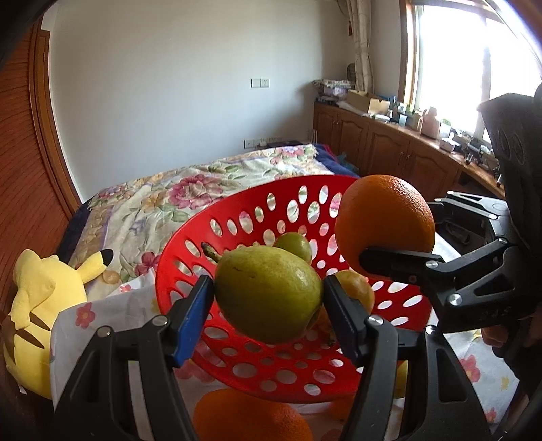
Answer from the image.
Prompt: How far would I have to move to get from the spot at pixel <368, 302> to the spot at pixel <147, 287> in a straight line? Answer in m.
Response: 0.26

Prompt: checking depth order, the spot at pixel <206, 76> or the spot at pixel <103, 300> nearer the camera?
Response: spot at pixel <103, 300>

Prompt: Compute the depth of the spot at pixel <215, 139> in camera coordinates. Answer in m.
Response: 1.75

